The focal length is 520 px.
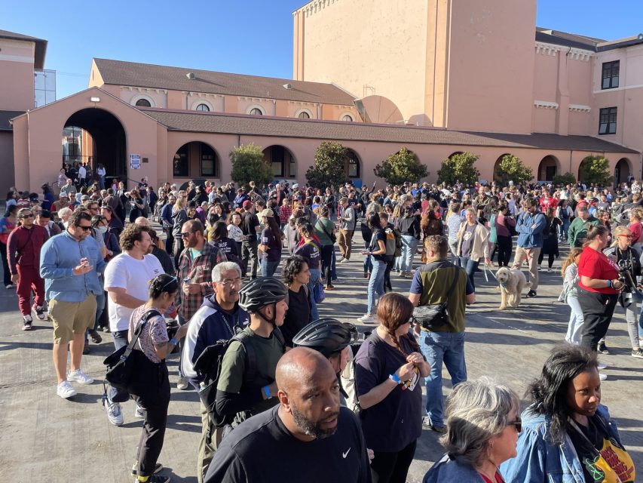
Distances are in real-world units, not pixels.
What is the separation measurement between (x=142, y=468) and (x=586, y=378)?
3132 millimetres

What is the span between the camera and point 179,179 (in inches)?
1147

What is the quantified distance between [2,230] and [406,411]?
32.1 feet

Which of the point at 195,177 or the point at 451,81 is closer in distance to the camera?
the point at 195,177

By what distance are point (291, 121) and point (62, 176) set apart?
14780 millimetres

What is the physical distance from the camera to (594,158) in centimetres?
3850

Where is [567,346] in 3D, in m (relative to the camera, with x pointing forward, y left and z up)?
(2.93, -1.39, -0.60)

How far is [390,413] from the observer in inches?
133

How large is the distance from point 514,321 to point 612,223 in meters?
13.6

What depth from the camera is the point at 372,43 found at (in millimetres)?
41594

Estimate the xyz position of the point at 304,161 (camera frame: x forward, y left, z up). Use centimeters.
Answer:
(3152, 101, 490)

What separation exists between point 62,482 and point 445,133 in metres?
35.7

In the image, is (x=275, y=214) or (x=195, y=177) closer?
(x=275, y=214)

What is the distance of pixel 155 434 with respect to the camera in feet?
12.8

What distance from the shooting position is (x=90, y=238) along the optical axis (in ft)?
19.9

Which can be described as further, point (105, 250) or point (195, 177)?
point (195, 177)

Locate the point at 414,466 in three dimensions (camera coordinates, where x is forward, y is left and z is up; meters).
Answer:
(4.43, -0.80, -1.92)

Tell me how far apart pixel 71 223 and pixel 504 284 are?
23.9 ft

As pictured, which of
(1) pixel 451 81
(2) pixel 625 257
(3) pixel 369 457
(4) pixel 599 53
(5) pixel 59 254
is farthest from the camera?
(4) pixel 599 53

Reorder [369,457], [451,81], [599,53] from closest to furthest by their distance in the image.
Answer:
[369,457]
[451,81]
[599,53]

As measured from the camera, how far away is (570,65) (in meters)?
44.4

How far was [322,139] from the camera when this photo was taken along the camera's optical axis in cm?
3161

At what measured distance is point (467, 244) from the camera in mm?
9898
